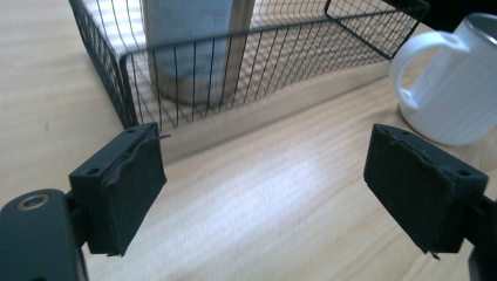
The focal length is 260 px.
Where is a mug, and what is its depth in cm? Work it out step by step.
Location: (448, 102)
Edges: (443, 32), (443, 143)
Size in the image = 143 - 32 = 111 px
True size ≈ 11.0 cm
Distance from the camera = focal length * true size / size in the image = 260 * 11.0 / 111 = 25.8 cm
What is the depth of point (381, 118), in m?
0.275
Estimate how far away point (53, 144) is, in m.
0.186
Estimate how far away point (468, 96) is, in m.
0.223
